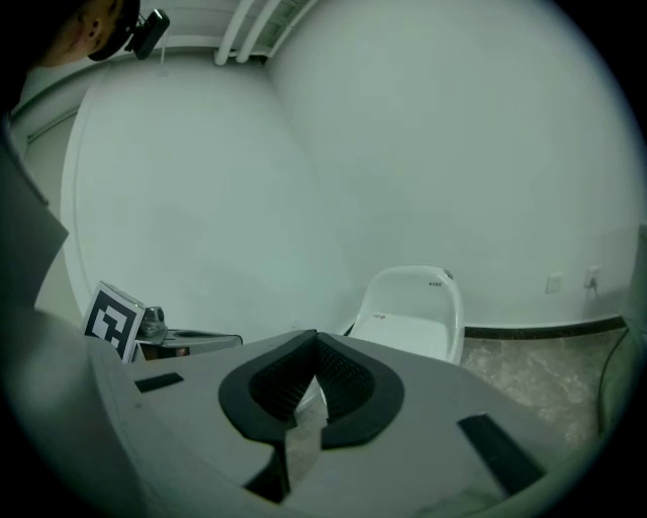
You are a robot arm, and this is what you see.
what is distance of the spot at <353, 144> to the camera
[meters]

0.699

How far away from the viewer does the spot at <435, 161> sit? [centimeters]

48.5

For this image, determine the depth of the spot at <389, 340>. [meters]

0.453

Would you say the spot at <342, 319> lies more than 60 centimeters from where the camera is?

yes

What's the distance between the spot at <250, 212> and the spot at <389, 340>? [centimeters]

83.4

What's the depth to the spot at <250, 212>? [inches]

28.7

